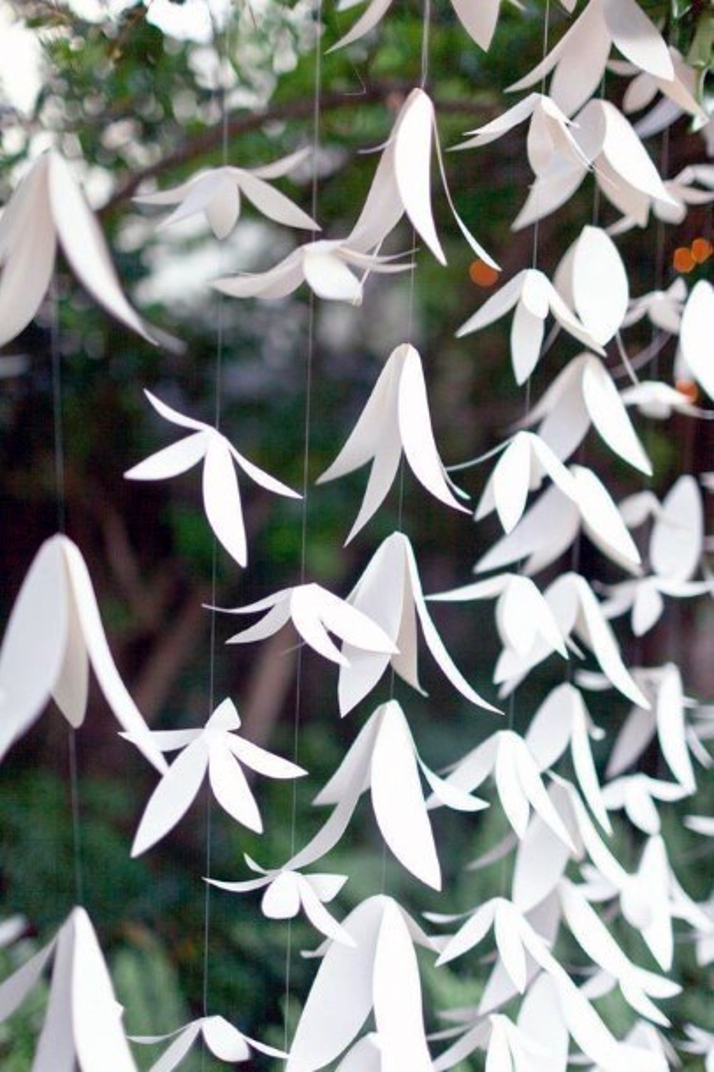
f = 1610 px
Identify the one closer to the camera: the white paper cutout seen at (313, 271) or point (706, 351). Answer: The white paper cutout seen at (313, 271).
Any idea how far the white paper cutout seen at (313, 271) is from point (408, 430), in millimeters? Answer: 111 millimeters.
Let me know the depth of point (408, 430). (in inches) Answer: 38.3 inches.
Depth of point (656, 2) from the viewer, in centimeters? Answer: 122.1 centimeters.
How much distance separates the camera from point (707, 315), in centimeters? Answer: 115.2 centimeters.
